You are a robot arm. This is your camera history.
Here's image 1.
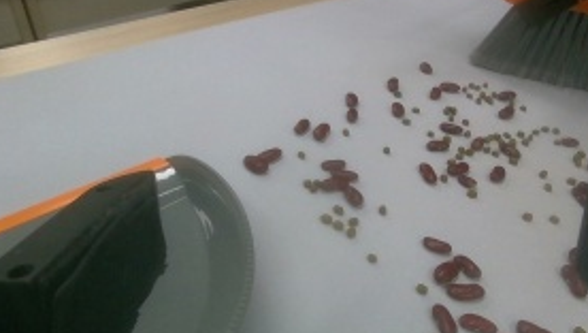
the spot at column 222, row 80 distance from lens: 0.355 m
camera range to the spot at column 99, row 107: 0.318 m
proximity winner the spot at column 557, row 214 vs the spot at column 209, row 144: the spot at column 557, row 214
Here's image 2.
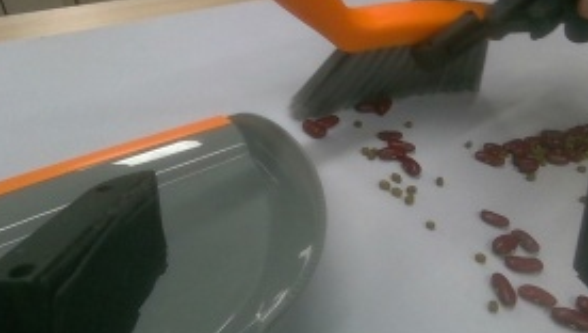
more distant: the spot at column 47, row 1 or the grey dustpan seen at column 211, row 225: the spot at column 47, row 1
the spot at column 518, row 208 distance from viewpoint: 0.237 m
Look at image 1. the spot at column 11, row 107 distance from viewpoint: 0.313 m
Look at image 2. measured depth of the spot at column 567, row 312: 0.187 m
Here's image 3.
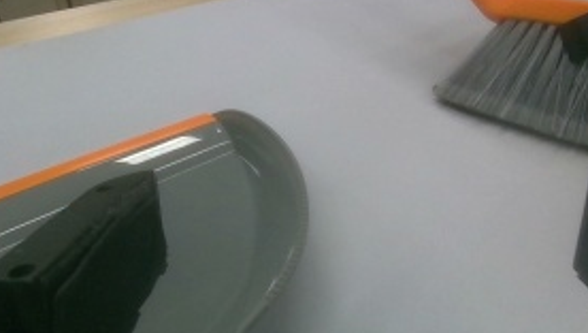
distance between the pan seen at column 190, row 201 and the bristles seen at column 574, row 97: 0.219 m
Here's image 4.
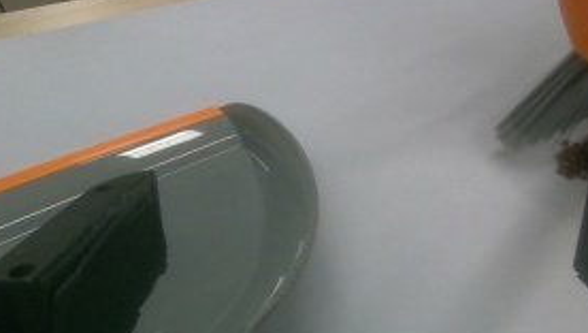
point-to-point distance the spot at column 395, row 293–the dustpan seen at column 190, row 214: 0.095 m
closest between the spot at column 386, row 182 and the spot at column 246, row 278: the spot at column 246, row 278
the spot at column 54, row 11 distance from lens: 0.409 m
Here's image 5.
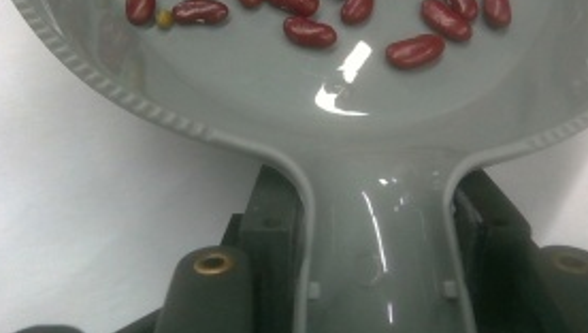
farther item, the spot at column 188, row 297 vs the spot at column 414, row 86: the spot at column 414, row 86
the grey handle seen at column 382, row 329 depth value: 0.075 m
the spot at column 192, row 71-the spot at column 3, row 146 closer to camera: the spot at column 192, row 71
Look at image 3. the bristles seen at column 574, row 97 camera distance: 0.254 m
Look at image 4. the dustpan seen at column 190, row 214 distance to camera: 0.211 m
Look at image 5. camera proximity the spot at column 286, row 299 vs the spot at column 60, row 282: the spot at column 286, row 299
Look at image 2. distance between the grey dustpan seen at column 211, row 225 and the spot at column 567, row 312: 0.159 m
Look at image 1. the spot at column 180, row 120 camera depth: 0.311 m
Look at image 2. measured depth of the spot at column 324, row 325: 0.180 m
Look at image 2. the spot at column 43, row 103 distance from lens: 0.280 m
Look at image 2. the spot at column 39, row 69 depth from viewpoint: 0.308 m
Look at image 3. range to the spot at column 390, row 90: 0.304 m
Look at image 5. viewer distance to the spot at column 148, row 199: 0.134 m
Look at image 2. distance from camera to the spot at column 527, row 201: 0.242 m
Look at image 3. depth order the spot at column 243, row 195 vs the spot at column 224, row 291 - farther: the spot at column 243, row 195
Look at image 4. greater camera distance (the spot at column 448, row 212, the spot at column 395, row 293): the spot at column 448, row 212
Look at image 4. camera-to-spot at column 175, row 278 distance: 0.186 m
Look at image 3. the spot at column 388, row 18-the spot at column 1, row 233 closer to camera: the spot at column 1, row 233
